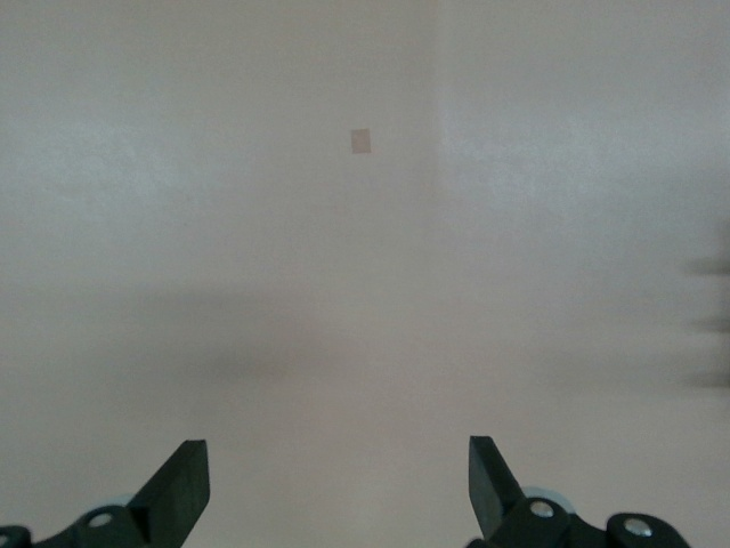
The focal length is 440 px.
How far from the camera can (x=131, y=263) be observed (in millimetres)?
590

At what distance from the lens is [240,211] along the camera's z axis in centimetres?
57.9

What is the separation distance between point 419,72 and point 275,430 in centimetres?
51.2

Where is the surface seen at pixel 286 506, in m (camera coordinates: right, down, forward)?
(-0.116, 0.323, 0.624)

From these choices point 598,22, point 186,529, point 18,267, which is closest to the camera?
point 186,529

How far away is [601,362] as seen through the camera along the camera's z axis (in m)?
0.591

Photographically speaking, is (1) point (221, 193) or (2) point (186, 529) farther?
(1) point (221, 193)

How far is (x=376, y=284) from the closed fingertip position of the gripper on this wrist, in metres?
0.426

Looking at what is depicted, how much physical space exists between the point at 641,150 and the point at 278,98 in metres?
0.468

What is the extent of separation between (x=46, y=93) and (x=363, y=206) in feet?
1.428

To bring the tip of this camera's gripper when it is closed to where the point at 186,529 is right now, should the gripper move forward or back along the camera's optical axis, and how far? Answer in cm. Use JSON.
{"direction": "back", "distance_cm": 3.4}

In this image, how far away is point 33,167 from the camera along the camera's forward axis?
57.8 cm

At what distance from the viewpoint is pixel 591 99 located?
554 millimetres

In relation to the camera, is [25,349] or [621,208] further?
[25,349]

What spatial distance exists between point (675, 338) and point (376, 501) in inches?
18.26

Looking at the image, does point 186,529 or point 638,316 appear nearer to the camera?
point 186,529

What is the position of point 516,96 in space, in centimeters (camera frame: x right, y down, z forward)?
(18.6, -23.0, 55.5)

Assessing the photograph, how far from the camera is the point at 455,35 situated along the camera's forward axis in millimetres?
549

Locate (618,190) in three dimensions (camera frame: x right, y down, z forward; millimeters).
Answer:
(322, -114, 566)

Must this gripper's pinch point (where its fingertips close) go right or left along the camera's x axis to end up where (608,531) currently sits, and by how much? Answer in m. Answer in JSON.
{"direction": "right", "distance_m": 0.065}

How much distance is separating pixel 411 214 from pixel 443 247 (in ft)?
0.197

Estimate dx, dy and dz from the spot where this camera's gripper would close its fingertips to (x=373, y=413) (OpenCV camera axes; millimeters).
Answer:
(17, 123, 442)

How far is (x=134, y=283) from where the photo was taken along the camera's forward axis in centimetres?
59.3

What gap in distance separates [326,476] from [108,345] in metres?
0.352

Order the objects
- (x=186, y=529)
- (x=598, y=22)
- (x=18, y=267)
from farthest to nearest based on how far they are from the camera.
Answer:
(x=18, y=267) → (x=598, y=22) → (x=186, y=529)

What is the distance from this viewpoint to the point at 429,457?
2.004 feet

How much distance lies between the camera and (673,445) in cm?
60.1
